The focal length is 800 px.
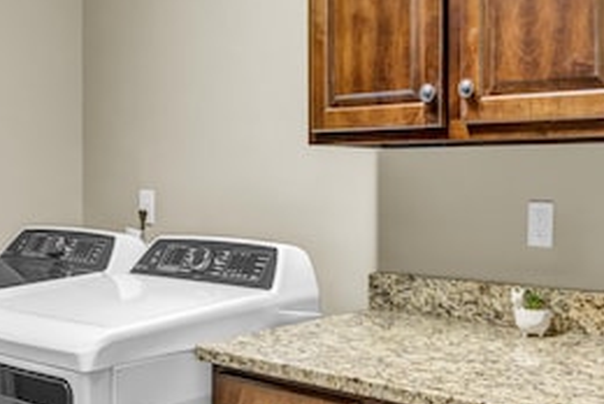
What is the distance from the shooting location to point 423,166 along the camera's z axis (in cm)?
217

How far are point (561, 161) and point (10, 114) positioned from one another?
7.08 ft

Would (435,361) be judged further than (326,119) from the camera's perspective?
No

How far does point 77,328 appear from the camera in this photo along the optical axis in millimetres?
1823

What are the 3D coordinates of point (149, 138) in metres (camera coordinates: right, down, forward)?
(-0.54, -0.24, 3.09)

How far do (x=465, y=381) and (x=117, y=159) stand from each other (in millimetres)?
2109

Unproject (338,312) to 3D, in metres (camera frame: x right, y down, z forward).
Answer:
(0.11, 0.33, 2.41)

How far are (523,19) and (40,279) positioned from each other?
1.70m

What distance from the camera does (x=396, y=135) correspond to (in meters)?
1.80

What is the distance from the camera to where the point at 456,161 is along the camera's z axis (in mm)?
2105

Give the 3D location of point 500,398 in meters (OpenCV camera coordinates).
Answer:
(0.34, 0.33, 1.33)

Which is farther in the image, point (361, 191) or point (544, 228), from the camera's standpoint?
point (361, 191)

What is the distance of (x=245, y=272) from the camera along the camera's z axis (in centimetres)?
226

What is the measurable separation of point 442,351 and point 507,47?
0.65 meters

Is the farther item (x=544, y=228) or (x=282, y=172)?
(x=282, y=172)

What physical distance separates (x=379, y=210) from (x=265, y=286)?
0.39m

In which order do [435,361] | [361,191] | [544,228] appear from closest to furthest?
1. [435,361]
2. [544,228]
3. [361,191]

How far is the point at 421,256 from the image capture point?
2.19 meters

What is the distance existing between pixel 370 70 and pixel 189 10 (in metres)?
1.27

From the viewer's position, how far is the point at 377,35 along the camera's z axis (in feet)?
5.91

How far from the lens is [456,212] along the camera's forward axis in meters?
2.11

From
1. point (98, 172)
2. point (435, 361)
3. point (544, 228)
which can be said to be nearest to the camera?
point (435, 361)

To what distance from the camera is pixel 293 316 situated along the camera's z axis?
7.24 feet
